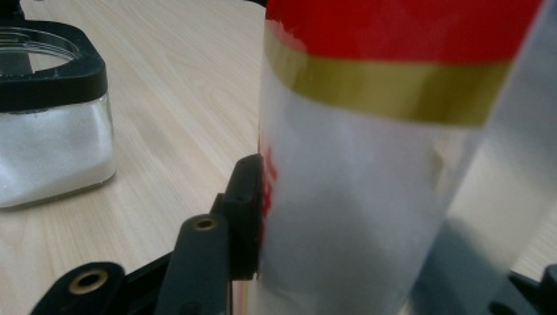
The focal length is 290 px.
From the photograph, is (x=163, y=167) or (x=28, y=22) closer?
(x=28, y=22)

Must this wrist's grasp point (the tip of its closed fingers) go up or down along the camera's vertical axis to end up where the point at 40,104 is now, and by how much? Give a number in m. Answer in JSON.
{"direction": "up", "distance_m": 0.034}

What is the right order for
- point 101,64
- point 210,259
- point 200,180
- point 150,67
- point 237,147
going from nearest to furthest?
1. point 210,259
2. point 101,64
3. point 200,180
4. point 237,147
5. point 150,67

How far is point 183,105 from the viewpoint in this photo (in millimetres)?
298

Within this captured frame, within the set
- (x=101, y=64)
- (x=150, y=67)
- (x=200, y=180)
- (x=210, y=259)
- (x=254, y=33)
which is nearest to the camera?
(x=210, y=259)

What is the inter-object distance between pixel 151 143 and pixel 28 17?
0.906 feet

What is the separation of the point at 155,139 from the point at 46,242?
0.112 m

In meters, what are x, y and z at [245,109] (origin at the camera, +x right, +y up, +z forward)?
(-0.036, 0.055, 0.321)

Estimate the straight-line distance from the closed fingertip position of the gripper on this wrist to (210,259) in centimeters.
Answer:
5.9

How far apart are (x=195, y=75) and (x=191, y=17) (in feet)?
0.671

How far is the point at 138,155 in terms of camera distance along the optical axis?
0.229 m

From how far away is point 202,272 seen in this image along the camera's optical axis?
2.19 inches

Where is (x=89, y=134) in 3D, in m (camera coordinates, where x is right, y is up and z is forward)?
(-0.109, 0.014, 0.164)

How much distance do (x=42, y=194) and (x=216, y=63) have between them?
272mm

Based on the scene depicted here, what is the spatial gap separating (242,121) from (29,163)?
0.599 ft

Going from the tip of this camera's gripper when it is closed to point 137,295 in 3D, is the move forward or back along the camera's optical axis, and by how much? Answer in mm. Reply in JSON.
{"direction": "back", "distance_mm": 53}

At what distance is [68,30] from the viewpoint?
169 millimetres

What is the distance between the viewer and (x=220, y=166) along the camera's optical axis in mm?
244

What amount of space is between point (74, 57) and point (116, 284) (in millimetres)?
158

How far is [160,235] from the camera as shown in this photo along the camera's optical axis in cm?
18.0

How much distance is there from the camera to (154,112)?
0.279 meters

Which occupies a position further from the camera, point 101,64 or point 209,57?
point 209,57

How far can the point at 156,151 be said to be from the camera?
23.8 centimetres

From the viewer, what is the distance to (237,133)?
286mm

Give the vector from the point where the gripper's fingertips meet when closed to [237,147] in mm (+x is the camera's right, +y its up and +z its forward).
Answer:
(-47, 18, 155)

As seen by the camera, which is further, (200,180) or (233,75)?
(233,75)

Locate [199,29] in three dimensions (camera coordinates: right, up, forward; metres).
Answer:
(-0.127, 0.210, 0.463)
